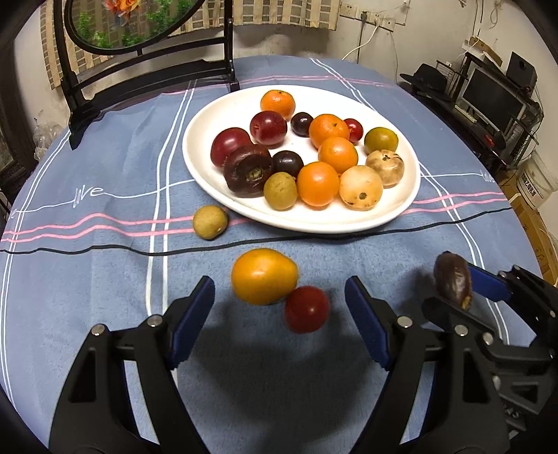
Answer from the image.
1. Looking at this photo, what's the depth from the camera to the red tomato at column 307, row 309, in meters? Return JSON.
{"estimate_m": 0.118}
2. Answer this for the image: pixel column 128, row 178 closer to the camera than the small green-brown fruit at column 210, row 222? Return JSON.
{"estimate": false}
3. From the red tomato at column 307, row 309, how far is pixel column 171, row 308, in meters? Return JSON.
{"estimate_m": 0.076}
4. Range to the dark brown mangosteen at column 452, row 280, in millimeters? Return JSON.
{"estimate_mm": 89}
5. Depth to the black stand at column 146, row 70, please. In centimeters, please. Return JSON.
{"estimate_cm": 68.8}
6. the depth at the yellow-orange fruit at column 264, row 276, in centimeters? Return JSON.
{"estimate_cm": 12.0}
